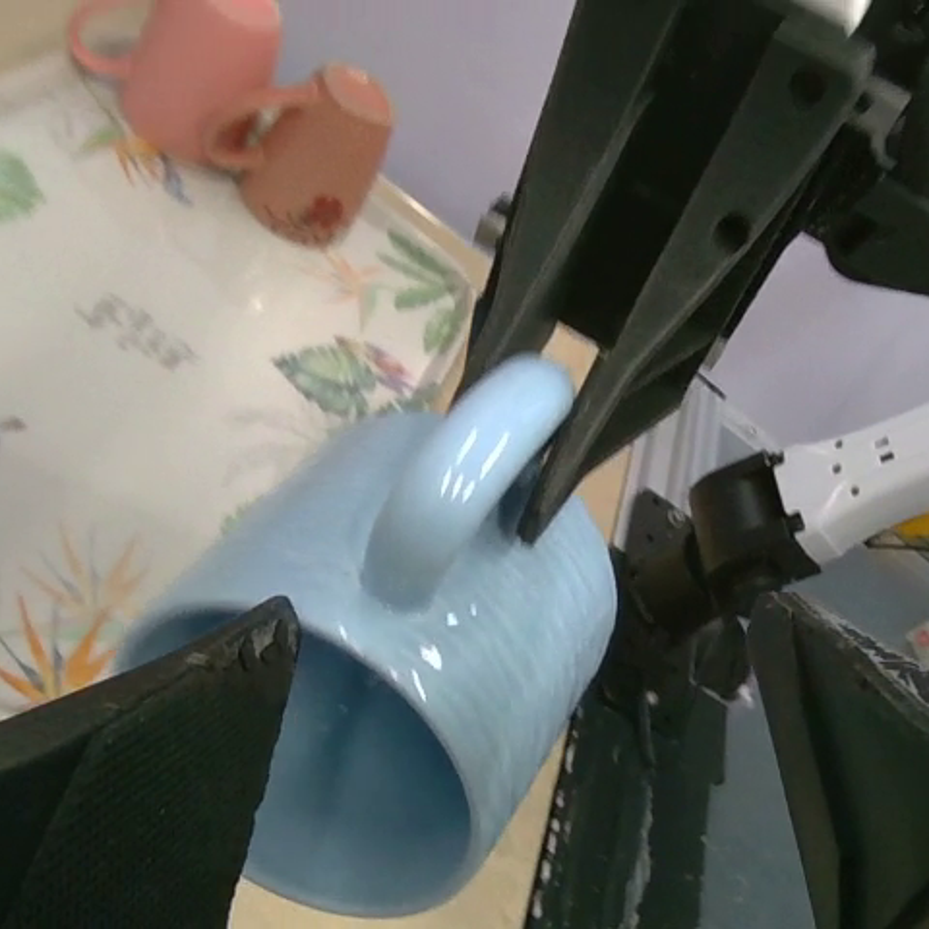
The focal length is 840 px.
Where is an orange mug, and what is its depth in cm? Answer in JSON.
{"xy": [314, 159], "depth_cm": 53.6}
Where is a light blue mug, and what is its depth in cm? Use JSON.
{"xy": [455, 618], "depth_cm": 16.2}
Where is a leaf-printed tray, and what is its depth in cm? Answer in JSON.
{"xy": [62, 359], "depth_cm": 42.6}
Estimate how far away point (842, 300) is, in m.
0.747
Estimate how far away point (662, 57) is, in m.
0.179
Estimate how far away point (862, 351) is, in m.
0.778
